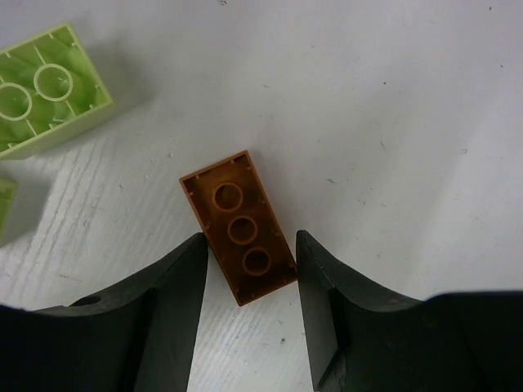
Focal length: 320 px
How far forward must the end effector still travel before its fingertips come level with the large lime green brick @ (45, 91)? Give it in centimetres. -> 2.4 centimetres from the fingertips.
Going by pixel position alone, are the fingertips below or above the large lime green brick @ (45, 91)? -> In the photo, the fingertips are below the large lime green brick @ (45, 91).
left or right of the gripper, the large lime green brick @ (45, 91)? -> The large lime green brick @ (45, 91)? left.
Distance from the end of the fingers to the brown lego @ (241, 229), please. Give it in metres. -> Estimated at 0.010 metres.
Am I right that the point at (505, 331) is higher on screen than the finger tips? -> No.
